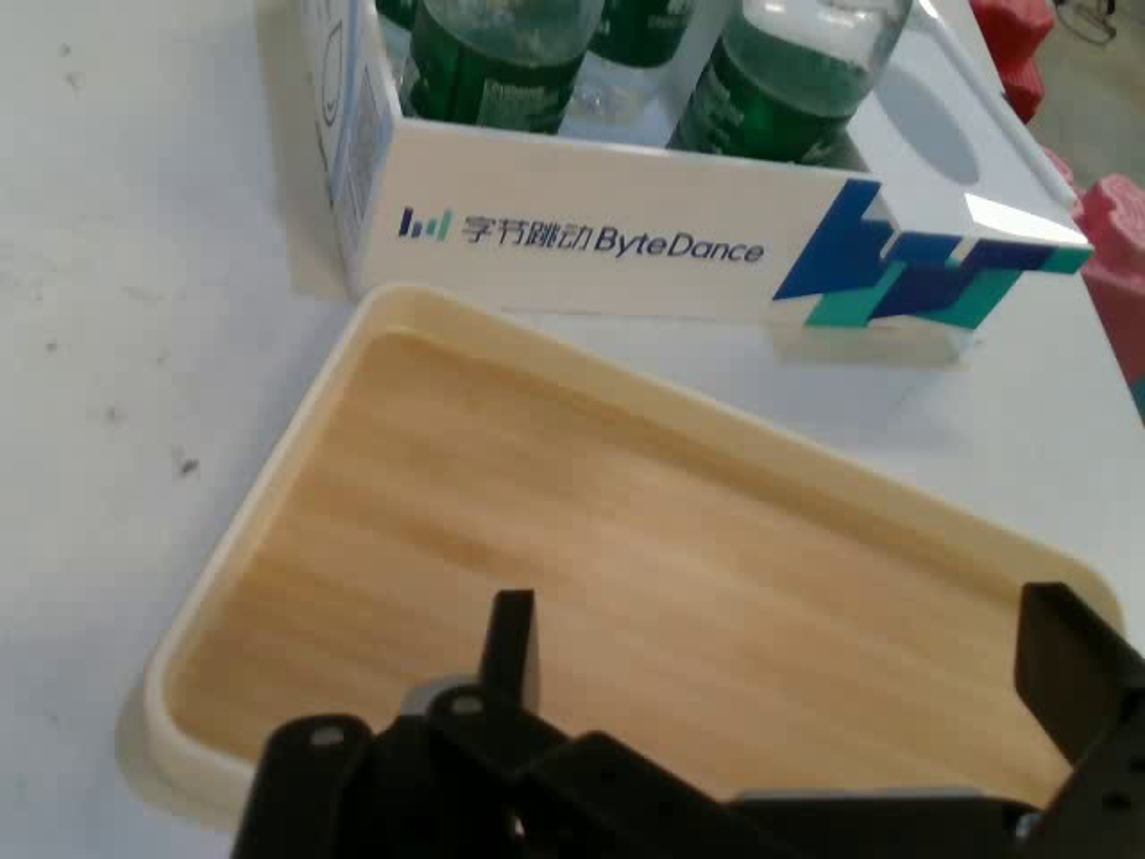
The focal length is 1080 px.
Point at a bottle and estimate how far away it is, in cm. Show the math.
Location: (793, 67)
Opposite edges: (721, 39), (855, 107)
Size in pixels = √((855 - 721)² + (107 - 39)²) = 150 px
Actual size ≈ 5.5 cm
Distance from the camera = focal length · actual size / size in pixels = 1080 · 5.5 / 150 = 39.6 cm
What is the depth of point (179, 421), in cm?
34.7
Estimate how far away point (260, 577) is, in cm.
32.1
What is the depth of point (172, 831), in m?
0.272
